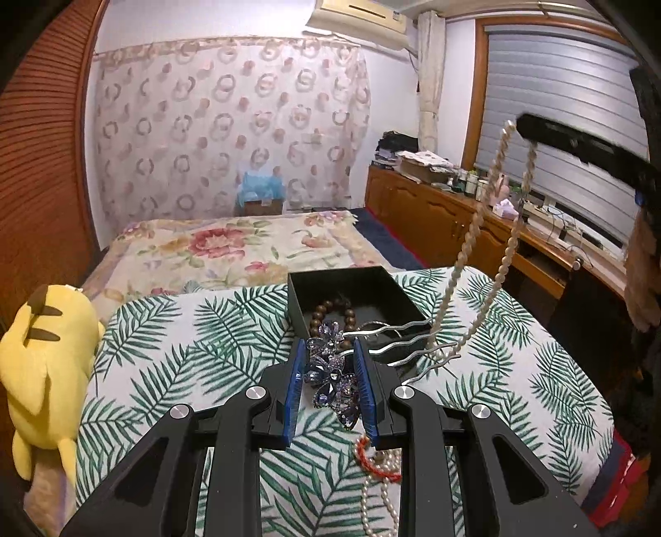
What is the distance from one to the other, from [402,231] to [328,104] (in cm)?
122.3

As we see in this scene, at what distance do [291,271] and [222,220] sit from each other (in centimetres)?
60.8

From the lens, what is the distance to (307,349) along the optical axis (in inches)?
4.82

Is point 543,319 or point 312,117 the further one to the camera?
point 312,117

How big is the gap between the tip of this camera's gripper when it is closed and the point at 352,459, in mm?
126

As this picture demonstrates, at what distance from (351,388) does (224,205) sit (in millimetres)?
2079

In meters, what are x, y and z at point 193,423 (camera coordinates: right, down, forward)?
(-0.043, 0.044, 0.062)

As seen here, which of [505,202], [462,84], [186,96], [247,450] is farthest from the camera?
[462,84]

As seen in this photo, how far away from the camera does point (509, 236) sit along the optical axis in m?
1.083

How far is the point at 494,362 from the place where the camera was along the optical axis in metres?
0.277

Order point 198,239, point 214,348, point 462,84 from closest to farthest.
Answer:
point 214,348 < point 198,239 < point 462,84

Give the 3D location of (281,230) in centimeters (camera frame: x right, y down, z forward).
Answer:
(-24.2, -25.0, 122.9)

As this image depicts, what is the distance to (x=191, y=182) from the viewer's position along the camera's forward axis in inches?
65.42

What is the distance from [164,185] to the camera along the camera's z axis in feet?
5.143

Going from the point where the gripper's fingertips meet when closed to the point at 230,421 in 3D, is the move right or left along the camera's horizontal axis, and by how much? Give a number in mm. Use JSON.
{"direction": "left", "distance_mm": 30}

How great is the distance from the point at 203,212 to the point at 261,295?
184.8 centimetres

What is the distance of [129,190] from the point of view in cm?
144.1

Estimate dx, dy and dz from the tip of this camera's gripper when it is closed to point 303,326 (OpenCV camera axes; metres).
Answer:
(-0.026, 0.009, 0.109)

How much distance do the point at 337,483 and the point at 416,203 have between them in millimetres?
1830

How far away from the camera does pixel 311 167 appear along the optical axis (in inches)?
77.91

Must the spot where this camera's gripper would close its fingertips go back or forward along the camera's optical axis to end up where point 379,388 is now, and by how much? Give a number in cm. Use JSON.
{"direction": "back", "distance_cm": 4.8}

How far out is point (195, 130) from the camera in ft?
4.784

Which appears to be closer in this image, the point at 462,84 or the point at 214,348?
the point at 214,348

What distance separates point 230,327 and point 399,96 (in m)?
2.473

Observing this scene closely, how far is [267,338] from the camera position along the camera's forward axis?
0.285m

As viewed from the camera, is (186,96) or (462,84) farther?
(462,84)

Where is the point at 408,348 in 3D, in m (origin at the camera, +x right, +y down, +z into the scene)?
(0.078, 0.068, 0.239)
